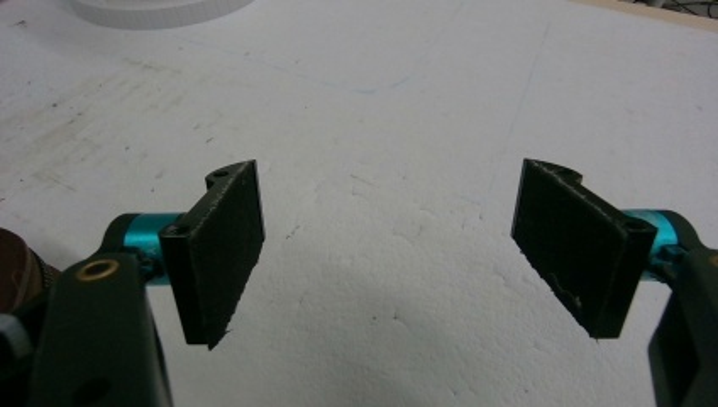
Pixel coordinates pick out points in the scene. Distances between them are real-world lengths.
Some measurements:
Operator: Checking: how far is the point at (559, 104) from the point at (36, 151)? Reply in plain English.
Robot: I get 11.8 inches.
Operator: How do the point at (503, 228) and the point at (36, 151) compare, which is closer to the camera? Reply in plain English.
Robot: The point at (503, 228), it seems.
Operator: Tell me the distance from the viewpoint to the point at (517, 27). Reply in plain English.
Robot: Close to 11.0 inches.
